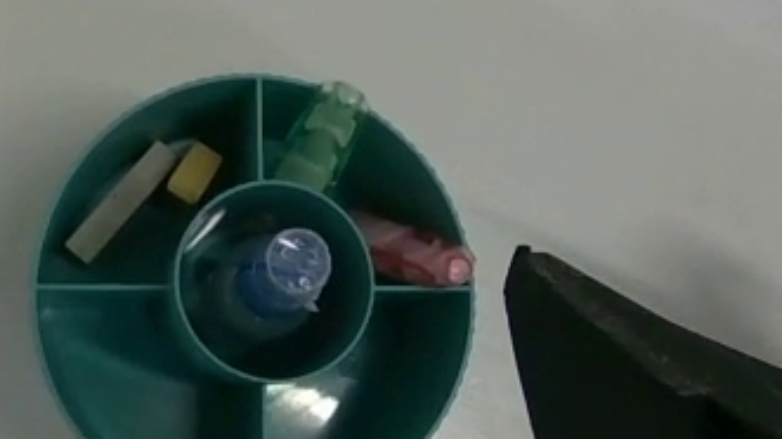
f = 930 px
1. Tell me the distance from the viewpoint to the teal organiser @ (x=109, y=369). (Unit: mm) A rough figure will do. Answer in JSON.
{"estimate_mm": 378}
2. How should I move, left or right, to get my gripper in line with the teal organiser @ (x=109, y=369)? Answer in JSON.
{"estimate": "left"}
